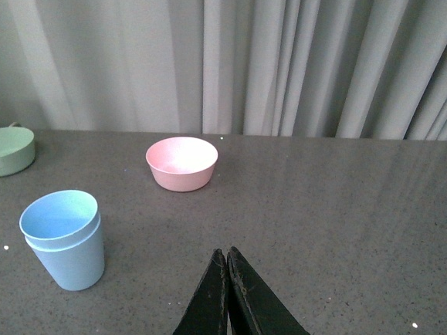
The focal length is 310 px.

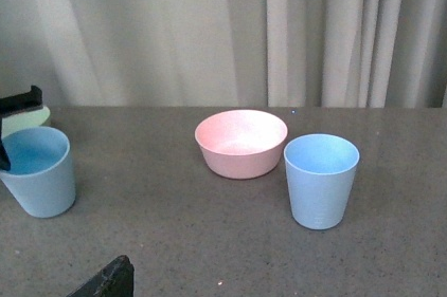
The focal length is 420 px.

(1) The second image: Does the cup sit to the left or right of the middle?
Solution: right
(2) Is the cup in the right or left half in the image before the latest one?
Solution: left
